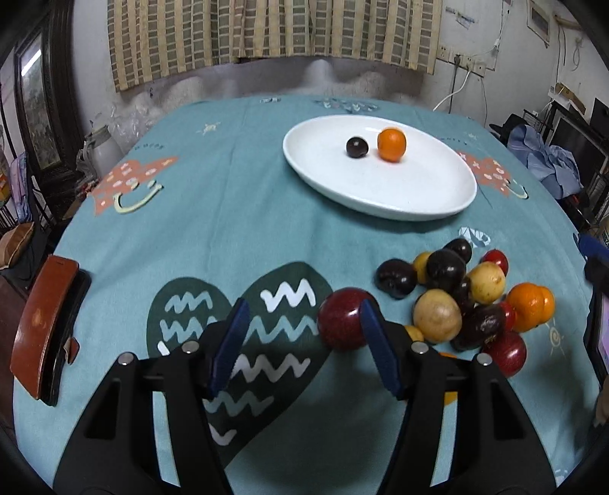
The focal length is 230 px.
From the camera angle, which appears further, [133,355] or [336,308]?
[336,308]

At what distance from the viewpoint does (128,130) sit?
72.3 centimetres

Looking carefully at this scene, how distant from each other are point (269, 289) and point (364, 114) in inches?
16.31

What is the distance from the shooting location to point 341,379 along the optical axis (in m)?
0.128

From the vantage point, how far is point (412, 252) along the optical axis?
20.0 centimetres

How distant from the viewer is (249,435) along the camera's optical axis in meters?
0.100

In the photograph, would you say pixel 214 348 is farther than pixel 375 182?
No

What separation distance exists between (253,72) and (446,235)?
101.8cm

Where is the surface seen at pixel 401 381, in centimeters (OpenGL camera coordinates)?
(3.2, -4.6, -6.2)

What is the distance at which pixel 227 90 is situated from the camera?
2.838 feet

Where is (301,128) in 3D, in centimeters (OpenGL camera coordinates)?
(-0.4, 16.3, -30.9)

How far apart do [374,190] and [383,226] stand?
0.175 ft

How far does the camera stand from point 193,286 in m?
0.164

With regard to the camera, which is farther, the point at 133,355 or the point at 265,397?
the point at 265,397

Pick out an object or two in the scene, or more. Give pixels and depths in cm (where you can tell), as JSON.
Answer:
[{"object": "white oval plate", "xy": [381, 202]}, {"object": "dark plum", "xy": [357, 147], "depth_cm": 28.9}, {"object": "brown phone case", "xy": [42, 328]}, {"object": "red apple", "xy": [341, 320], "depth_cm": 12.7}, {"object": "orange", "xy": [391, 145], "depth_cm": 27.4}]

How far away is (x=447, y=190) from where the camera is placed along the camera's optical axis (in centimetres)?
26.0

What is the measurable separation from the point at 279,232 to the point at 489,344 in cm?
19.8

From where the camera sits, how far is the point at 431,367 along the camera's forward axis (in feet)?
0.204
